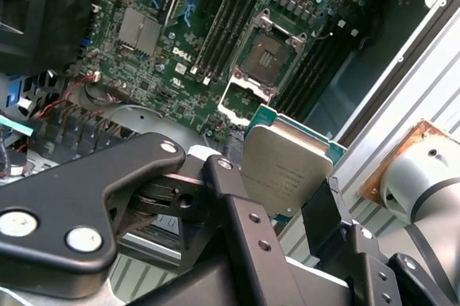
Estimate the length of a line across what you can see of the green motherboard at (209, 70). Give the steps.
Physical size ≈ 34.7 cm
Edges: (79, 70), (334, 70)
Apparent size = 334 - 79 = 255 px
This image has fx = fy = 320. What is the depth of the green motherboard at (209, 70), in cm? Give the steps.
Depth = focal length * physical size / apparent size = 320 * 34.7 / 255 = 43.5 cm
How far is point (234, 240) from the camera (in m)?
0.077
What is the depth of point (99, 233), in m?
0.064
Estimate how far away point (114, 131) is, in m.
0.407
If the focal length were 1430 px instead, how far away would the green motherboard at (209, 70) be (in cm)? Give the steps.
Depth = focal length * physical size / apparent size = 1430 * 34.7 / 255 = 194.6 cm
